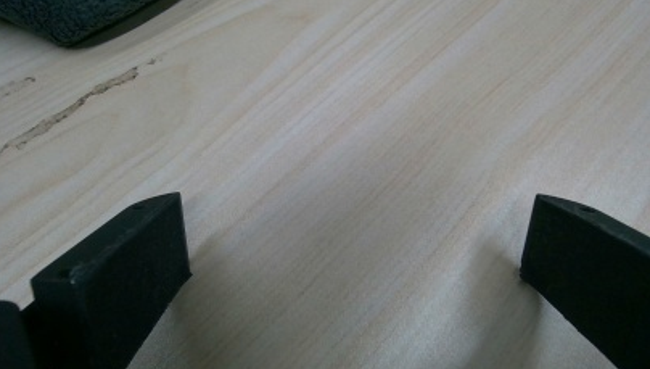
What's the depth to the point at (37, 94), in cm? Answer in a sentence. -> In camera coordinates, the point at (37, 94) has a depth of 12.5 centimetres.
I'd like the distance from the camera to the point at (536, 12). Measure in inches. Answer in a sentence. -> The depth of the point at (536, 12) is 5.7 inches.
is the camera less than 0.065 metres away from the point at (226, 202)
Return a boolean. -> False
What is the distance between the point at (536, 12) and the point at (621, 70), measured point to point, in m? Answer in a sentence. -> The distance from the point at (536, 12) to the point at (621, 70) is 0.040 metres.
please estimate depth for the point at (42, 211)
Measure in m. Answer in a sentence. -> In this image, the depth of the point at (42, 211) is roughly 0.105 metres.
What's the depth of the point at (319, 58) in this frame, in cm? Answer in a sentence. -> The camera is separated from the point at (319, 58) by 13.3 centimetres.
